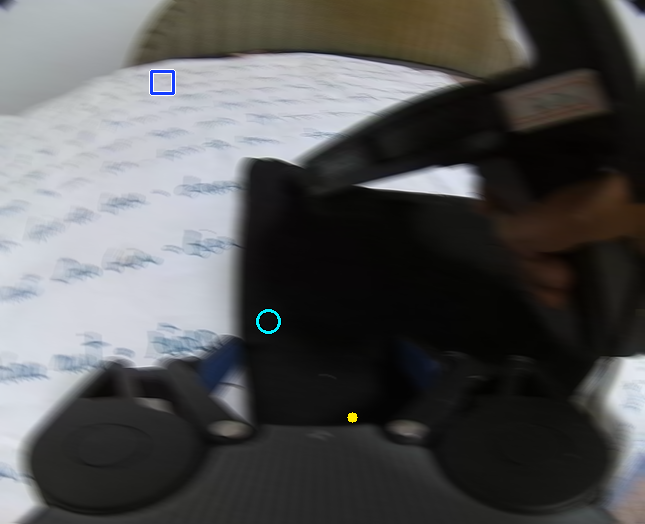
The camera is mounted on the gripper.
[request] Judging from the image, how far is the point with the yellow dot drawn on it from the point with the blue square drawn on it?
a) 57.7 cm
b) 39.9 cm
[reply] a)
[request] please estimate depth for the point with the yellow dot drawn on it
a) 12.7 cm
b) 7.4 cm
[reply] a)
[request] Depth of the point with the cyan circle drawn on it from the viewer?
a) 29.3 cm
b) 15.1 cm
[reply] b)
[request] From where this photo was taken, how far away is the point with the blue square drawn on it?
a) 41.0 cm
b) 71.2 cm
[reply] a)
